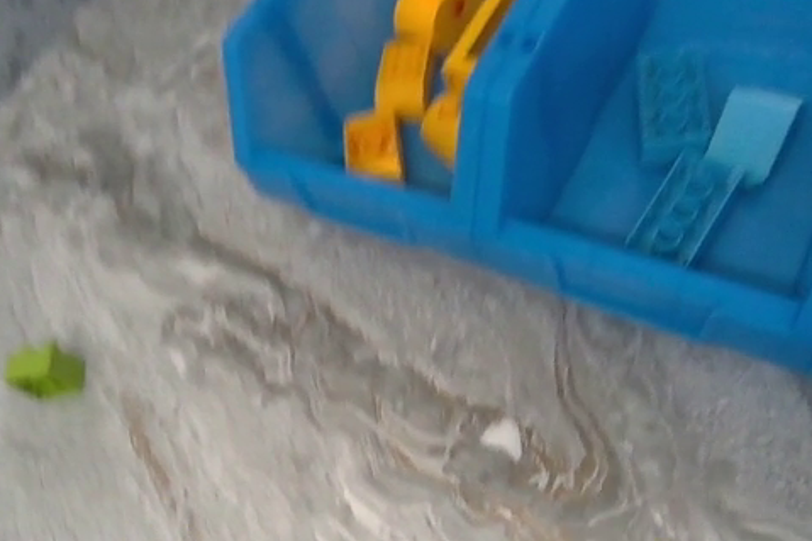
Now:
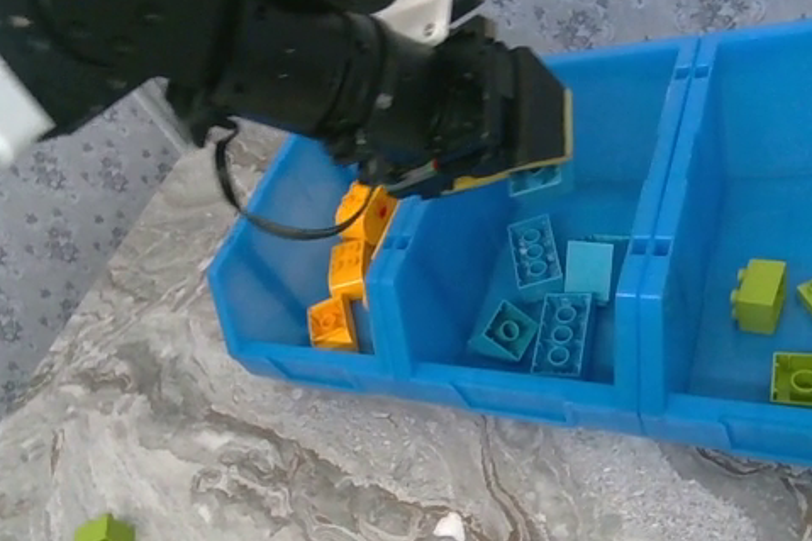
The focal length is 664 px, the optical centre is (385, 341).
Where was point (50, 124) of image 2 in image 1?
moved
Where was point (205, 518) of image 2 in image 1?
[179, 367]
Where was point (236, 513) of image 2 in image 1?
[219, 368]
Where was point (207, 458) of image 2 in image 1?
[187, 293]
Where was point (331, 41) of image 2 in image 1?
out of view
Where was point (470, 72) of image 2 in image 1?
out of view
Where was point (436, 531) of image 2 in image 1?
[484, 439]
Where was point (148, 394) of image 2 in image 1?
[115, 197]
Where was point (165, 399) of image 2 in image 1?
[137, 207]
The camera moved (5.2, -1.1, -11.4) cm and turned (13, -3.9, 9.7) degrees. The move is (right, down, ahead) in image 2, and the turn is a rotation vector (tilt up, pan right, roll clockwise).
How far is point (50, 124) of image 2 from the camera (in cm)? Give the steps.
In image 1: it moved, so can't triangulate
Depth: about 21.0 cm
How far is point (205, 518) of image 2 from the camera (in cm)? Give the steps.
In image 1: (179, 367)
Lens distortion: small
Without the rotation = (179, 367) rotated by (-13, 3.9, -9.7) degrees = (241, 551)
Shift in x = 241 - 205 = 36 px
Pixels from centre = 241 - 385 = -144 px
Depth = (focal length * move right - pixels from centre * move ahead) / shift = (664 * 5.2 - (-144) * (-11.4)) / 36 = (3452.8 - 1641.6) / 36 = 1811.2 / 36 = 50.3 cm
